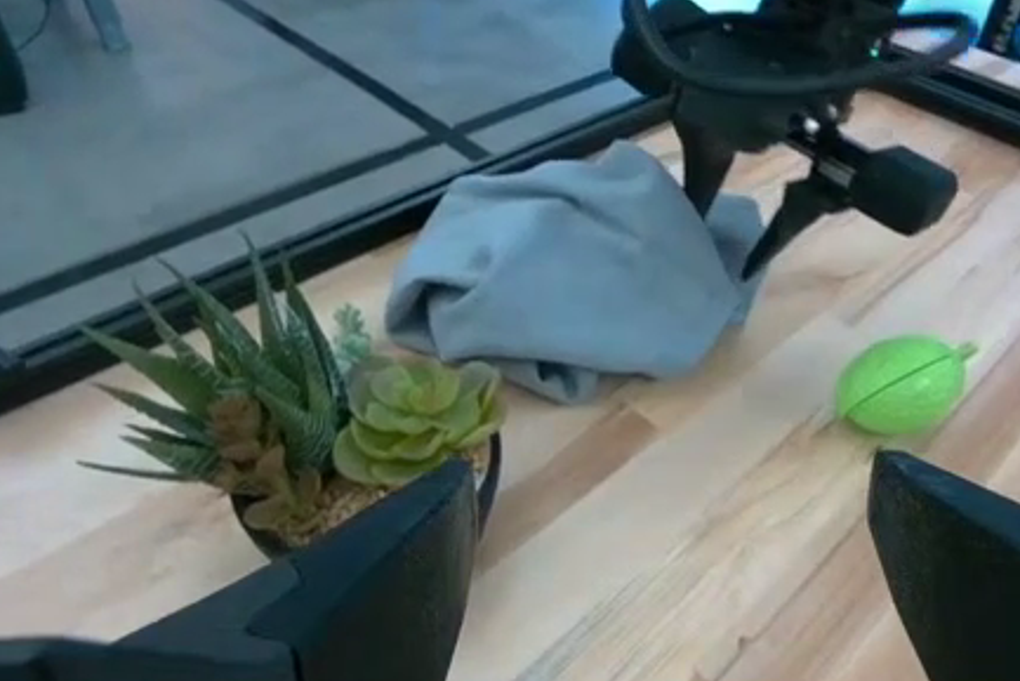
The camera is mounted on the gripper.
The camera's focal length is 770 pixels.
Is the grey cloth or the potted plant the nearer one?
That's the potted plant.
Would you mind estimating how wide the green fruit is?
Looks like 6.1 cm.
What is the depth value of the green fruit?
38.0 cm, roughly.
